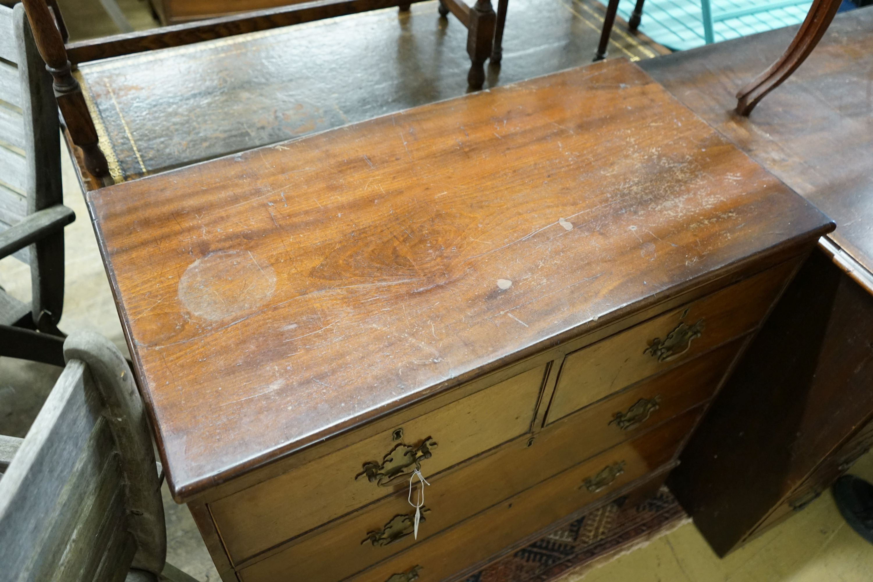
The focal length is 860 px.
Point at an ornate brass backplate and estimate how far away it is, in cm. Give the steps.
Location: (397, 463)
Endpoints: (355, 478), (436, 444)
Size in the image = √((436 − 355)² + (478 − 444)²) = 88 px
Physical size ≈ 9.5 cm
Depth = focal length × physical size / size in the image = 860 × 9.5 / 88 = 92.8 cm
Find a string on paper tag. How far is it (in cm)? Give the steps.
Location: (417, 499)
Endpoints: (415, 538), (418, 469)
Size in the image = √((418 − 415)² + (538 − 469)²) = 69 px
Physical size ≈ 8.2 cm
Depth = focal length × physical size / size in the image = 860 × 8.2 / 69 = 102.2 cm
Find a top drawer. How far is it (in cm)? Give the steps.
Location: (374, 467)
Endpoints: (223, 535), (539, 388)
Size in the image = √((539 − 223)² + (535 − 388)²) = 349 px
Physical size ≈ 37.2 cm
Depth = focal length × physical size / size in the image = 860 × 37.2 / 349 = 91.7 cm
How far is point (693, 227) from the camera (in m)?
0.987
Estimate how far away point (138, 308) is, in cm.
87.3
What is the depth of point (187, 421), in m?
0.801
